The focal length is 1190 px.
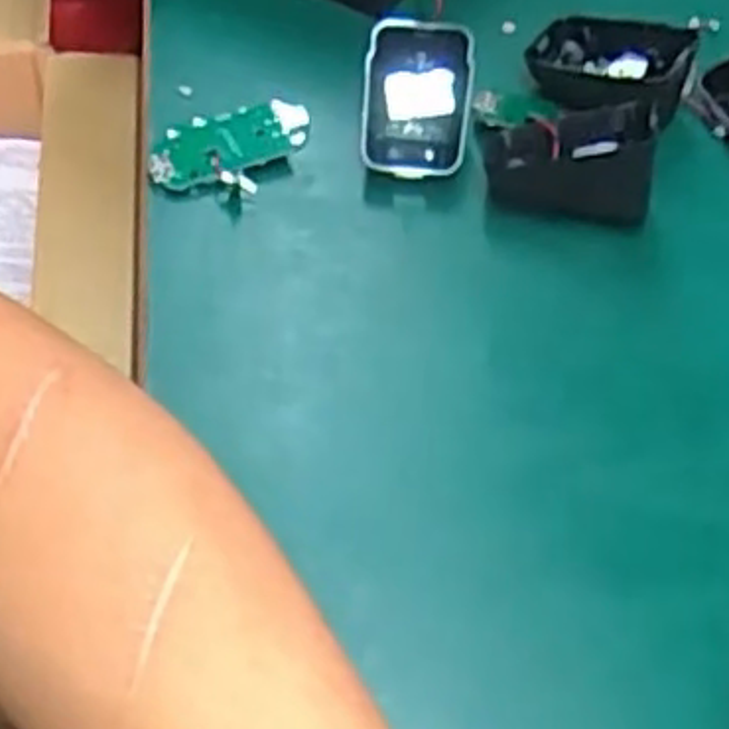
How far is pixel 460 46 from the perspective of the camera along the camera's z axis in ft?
1.713

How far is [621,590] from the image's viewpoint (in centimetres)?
42.1

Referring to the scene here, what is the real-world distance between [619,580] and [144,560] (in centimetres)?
17.2

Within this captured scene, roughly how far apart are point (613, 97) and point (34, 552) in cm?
32.0

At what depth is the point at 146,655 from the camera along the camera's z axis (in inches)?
13.07

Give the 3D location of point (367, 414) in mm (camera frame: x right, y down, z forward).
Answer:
(0, 18, 454)

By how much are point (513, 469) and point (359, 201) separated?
0.140 meters

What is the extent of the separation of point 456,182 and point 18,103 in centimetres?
36.5

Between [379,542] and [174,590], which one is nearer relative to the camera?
[174,590]

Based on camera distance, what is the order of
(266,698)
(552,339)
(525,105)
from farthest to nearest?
(525,105) > (552,339) > (266,698)

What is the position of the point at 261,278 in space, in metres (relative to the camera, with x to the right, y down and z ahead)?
(-0.044, -0.036, 0.495)

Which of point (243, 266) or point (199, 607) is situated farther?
point (243, 266)

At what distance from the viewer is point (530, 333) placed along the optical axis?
0.475m

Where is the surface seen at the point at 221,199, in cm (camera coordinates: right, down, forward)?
(-6.3, -7.2, 51.5)

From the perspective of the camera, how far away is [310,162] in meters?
0.524

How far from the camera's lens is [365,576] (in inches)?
16.73

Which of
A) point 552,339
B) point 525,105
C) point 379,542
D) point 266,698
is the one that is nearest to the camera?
point 266,698

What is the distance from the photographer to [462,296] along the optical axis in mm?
487

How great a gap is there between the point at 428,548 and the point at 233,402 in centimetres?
9.3

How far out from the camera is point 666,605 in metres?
0.418

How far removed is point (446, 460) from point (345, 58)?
0.695 ft

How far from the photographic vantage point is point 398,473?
44.3cm

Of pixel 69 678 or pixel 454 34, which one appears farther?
pixel 454 34
